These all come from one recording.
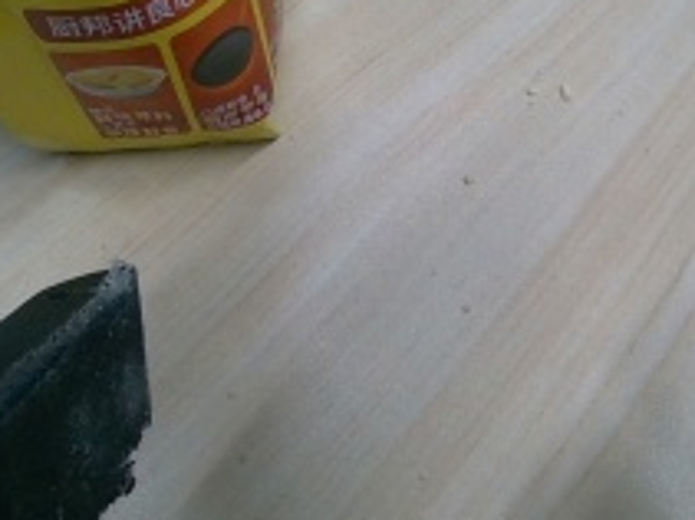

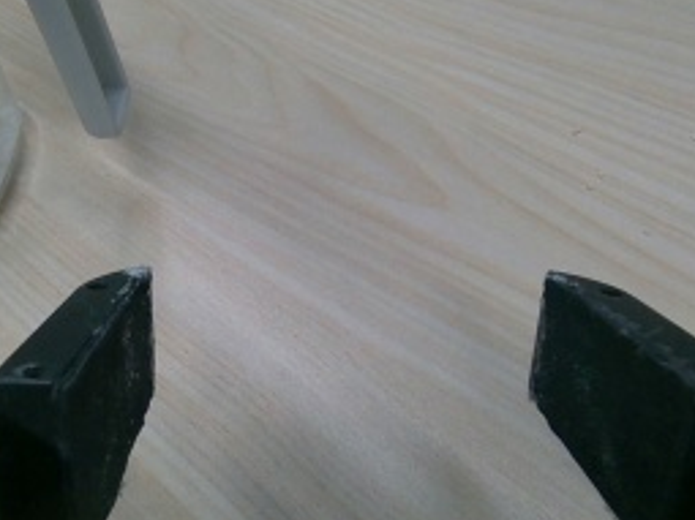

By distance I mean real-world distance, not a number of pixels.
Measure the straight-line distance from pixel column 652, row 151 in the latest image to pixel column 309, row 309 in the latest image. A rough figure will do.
0.12 m
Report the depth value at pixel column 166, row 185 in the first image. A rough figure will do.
0.15 m
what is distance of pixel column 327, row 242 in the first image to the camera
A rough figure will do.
0.14 m
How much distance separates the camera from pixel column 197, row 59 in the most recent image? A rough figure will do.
0.21 m
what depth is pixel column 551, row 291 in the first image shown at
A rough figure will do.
0.13 m
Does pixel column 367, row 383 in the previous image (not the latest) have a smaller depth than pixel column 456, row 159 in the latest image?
yes
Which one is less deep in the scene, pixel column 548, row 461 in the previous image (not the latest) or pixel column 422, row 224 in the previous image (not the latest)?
pixel column 548, row 461 in the previous image (not the latest)
